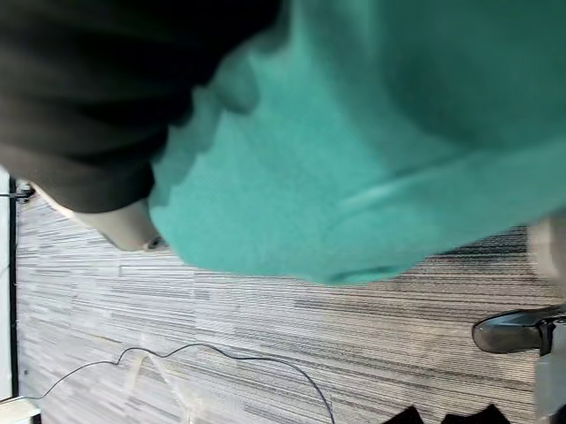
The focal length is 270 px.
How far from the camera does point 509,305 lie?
1.700 feet

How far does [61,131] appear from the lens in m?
0.066

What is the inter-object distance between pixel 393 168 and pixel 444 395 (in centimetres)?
70.6

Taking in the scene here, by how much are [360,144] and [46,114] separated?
0.239 ft

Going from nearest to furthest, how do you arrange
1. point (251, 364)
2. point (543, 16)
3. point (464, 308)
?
point (543, 16), point (464, 308), point (251, 364)

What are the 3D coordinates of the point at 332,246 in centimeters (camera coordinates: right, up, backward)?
(2.1, -0.9, -10.2)

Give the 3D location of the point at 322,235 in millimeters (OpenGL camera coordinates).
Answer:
(18, -5, -103)

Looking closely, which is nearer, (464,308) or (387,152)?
(387,152)

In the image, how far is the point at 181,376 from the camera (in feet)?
2.953

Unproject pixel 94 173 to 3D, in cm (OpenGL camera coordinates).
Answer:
(-5.4, 1.5, -8.0)

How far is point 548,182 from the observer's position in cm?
7.5

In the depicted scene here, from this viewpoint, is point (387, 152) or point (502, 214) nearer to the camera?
point (387, 152)

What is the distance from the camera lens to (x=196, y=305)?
2.934ft

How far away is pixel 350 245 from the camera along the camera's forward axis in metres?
0.095

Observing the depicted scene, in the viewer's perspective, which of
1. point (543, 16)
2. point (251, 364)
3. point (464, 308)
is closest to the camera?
point (543, 16)

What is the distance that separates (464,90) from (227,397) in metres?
0.976

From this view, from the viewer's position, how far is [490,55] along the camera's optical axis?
6.1cm

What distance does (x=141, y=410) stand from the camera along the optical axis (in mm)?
956

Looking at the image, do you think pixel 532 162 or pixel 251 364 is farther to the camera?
pixel 251 364

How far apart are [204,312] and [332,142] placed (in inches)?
35.88

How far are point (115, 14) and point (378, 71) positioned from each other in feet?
0.164

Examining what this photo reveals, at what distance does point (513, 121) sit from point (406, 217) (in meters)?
0.036

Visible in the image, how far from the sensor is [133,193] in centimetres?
9.5
